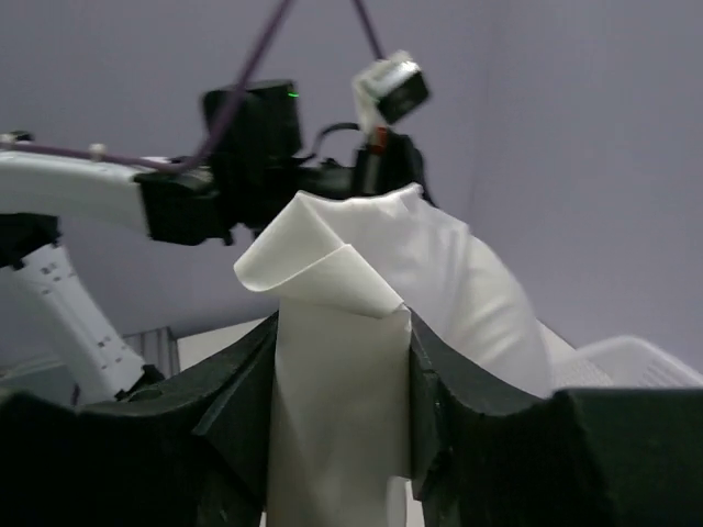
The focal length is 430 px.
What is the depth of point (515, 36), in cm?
81.9
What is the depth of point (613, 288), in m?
0.730
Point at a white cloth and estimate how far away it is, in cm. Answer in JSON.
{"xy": [343, 262], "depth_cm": 11.7}
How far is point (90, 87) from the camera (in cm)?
63.9
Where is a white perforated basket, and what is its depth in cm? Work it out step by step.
Location: (623, 361)
Endpoints: (557, 362), (680, 361)
Size in pixels = sqrt((680 - 557)**2 + (362 - 361)**2) = 123 px
True size ~ 18.5 cm
Distance = focal length * true size / size in pixels = 430 * 18.5 / 123 = 64.7 cm
